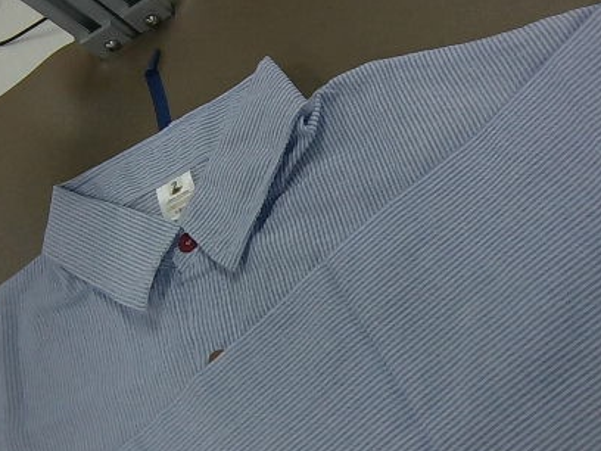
The depth of the spot at (382, 207) is 33.4 cm.
The actual distance between the spot at (251, 3) and the spot at (382, 207) is close to 17.0 cm.
From the lens, the spot at (115, 294) is about 38.9 cm away.
The distance from the spot at (245, 375) to the spot at (473, 78) is 18.8 cm.
The camera is separated from the spot at (473, 78) by 33.8 cm.
From the viewpoint of this photo, the spot at (245, 375) is 34.7 cm away.
The distance from the camera to the spot at (16, 34) comes out to 70.1 cm.
As for the spot at (551, 176) and the spot at (251, 3), the farther away is the spot at (251, 3).
